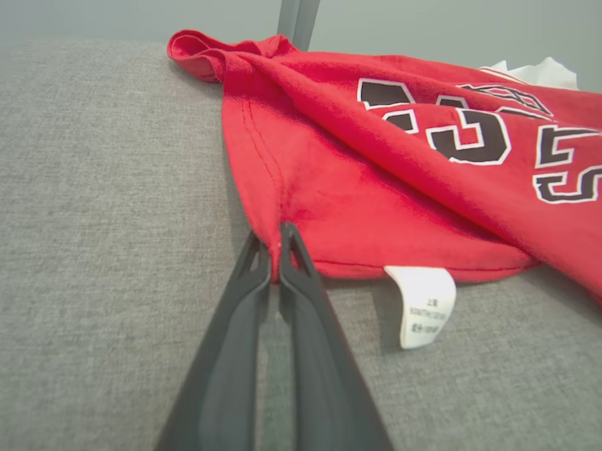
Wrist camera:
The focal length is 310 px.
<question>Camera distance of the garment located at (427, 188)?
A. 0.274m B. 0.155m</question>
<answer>B. 0.155m</answer>
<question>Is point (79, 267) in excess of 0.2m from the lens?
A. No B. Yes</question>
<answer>A. No</answer>
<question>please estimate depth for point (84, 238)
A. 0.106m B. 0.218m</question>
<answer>A. 0.106m</answer>
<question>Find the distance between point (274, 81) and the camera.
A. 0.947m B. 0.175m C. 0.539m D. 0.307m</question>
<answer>B. 0.175m</answer>
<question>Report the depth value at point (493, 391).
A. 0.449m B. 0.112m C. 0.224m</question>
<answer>B. 0.112m</answer>
